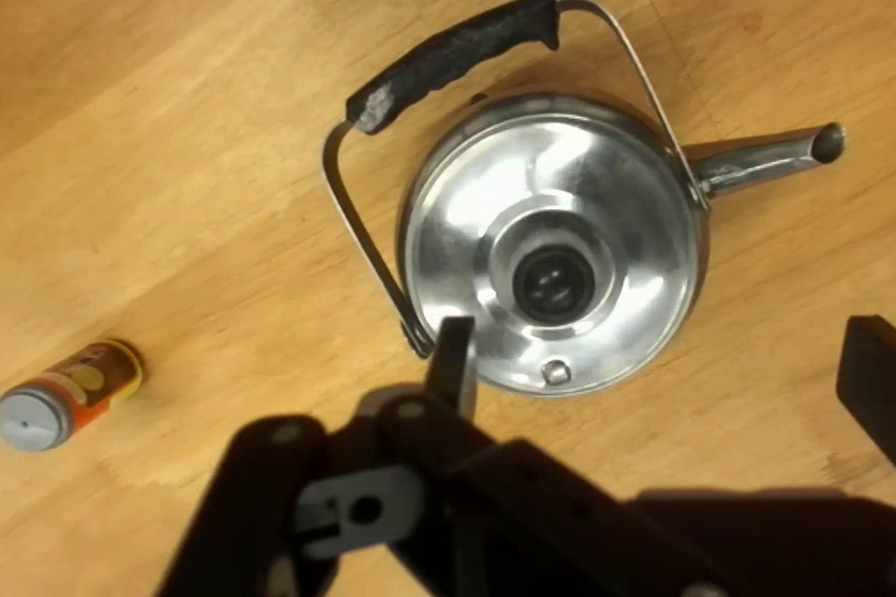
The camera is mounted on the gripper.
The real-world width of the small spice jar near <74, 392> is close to 2.7 cm.
